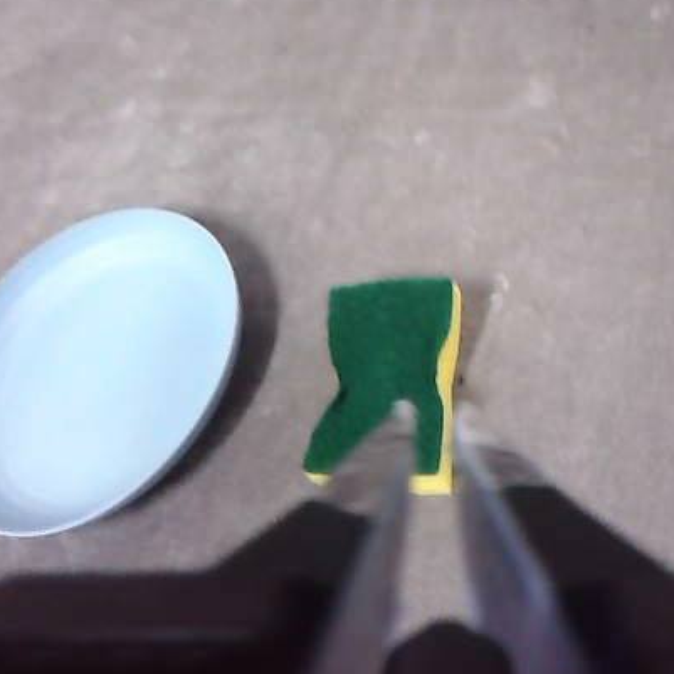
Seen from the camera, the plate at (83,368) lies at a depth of 0.459 metres.
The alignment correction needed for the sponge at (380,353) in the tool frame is 0.026 metres to the left and 0.092 metres down.
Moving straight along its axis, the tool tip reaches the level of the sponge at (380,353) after 0.212 metres.
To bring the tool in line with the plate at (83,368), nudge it left.
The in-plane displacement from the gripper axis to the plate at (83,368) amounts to 0.212 metres to the left and 0.143 metres down.
